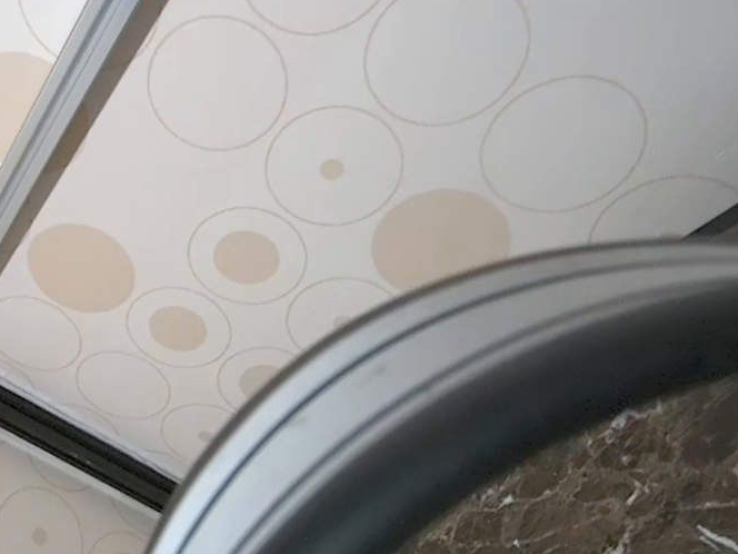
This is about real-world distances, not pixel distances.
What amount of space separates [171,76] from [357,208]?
181 mm

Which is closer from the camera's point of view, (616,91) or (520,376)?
(520,376)

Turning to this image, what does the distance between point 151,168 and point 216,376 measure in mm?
242

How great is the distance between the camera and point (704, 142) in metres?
0.604

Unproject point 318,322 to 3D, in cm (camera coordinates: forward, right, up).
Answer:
(71.0, -5.2, -4.0)

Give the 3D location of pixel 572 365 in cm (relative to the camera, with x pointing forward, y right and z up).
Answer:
(6.9, 1.5, -0.7)

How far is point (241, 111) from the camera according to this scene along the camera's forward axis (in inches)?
22.39

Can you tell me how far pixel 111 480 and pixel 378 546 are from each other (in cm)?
82.9

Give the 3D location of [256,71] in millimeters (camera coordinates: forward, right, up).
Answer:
(551, -85, 140)

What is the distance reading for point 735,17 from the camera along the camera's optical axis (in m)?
0.550

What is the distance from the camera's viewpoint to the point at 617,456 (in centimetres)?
55.9

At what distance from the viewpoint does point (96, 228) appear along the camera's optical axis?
633 millimetres

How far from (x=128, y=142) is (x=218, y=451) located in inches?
21.40

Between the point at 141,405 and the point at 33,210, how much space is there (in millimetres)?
259

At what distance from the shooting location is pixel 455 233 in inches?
25.58

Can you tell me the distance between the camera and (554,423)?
6.9cm

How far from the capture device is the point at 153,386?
767mm

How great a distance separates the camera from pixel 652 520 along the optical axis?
1.706 feet

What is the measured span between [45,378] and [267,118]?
1.291ft
